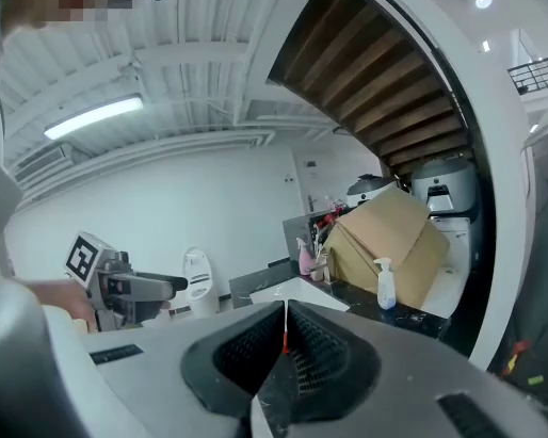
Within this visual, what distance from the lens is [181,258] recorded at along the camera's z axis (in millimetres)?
2320

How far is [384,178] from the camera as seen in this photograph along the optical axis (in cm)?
142.8

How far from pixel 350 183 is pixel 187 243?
11.705 ft

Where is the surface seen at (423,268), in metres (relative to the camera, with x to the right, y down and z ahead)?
(0.579, 0.194, 0.462)

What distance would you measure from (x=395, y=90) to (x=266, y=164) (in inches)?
88.73

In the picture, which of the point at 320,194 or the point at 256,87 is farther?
the point at 320,194

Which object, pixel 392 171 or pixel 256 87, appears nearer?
pixel 256 87

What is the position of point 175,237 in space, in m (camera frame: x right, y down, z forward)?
(-1.538, 0.279, 2.316)

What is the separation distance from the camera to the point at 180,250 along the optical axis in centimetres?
232.2

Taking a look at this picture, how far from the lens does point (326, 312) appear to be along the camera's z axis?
84mm

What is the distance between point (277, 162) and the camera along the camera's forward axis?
295.1cm

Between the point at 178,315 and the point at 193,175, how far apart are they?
87.03 inches

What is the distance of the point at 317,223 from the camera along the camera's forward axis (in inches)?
44.17

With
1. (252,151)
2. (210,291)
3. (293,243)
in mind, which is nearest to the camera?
(293,243)

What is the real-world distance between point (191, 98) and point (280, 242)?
2.543 meters

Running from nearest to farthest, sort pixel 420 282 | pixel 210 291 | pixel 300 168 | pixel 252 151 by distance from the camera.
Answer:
pixel 420 282, pixel 210 291, pixel 252 151, pixel 300 168

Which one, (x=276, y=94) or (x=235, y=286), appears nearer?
(x=235, y=286)

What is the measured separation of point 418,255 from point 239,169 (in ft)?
8.883

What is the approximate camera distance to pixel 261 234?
2.780 metres

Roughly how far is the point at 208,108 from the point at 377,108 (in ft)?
7.474

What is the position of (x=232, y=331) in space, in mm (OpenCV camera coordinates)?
(-20, 52, 65)

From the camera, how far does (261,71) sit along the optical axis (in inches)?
51.80

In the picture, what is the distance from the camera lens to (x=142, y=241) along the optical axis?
2142mm
